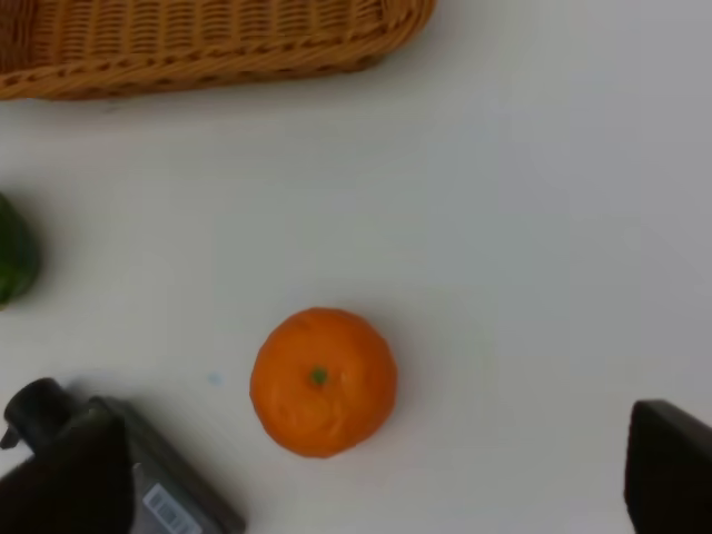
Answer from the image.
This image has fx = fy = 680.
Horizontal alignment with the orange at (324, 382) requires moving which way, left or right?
left
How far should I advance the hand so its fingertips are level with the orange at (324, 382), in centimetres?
17.9 cm
